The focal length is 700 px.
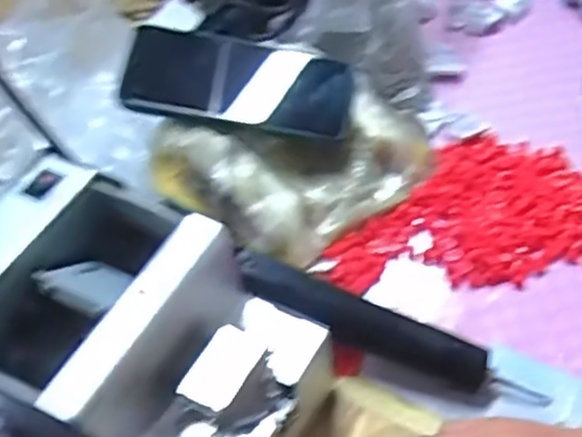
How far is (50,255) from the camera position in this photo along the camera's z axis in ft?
1.311

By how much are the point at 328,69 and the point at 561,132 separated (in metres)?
0.205

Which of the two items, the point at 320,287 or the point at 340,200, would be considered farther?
the point at 340,200

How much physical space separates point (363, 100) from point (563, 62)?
223 millimetres

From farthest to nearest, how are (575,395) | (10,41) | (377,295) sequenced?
1. (10,41)
2. (377,295)
3. (575,395)

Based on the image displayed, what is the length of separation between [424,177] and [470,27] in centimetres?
21.4

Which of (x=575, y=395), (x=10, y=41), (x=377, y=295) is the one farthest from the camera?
(x=10, y=41)

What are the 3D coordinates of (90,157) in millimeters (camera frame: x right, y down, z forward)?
(-138, -39, 539)

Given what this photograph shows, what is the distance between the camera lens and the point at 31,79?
583 mm

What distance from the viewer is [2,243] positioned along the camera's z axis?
1.291 ft

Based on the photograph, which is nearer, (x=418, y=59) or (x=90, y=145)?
(x=90, y=145)

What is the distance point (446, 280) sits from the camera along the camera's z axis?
513 mm

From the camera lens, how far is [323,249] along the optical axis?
20.74 inches

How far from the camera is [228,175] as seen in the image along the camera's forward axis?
0.527 metres

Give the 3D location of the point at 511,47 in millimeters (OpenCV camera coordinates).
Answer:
(212, -161, 683)

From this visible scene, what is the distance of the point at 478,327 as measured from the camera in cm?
48.5

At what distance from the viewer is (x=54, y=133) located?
1.791ft

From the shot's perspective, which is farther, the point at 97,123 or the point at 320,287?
the point at 97,123

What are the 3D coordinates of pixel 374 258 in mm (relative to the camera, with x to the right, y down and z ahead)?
(64, 31, 527)

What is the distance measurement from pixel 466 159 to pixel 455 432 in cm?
26.9

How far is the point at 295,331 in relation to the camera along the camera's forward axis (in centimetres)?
41.5

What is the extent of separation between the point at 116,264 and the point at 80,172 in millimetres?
53

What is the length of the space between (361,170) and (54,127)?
0.223 metres
